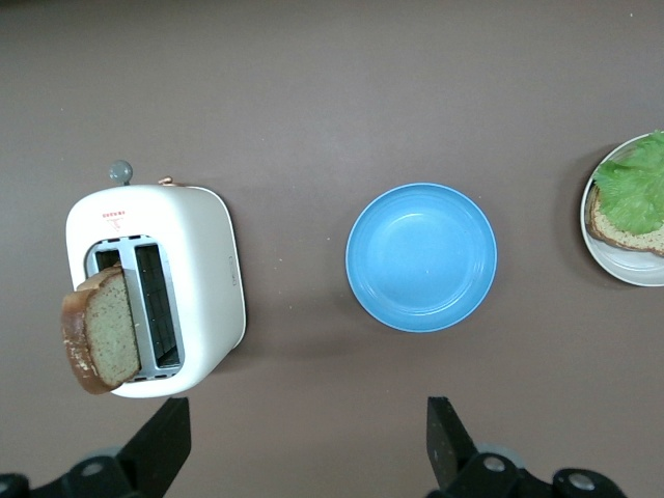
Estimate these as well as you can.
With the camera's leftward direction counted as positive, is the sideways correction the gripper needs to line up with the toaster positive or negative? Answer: positive
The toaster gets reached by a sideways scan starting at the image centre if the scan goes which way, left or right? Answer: left
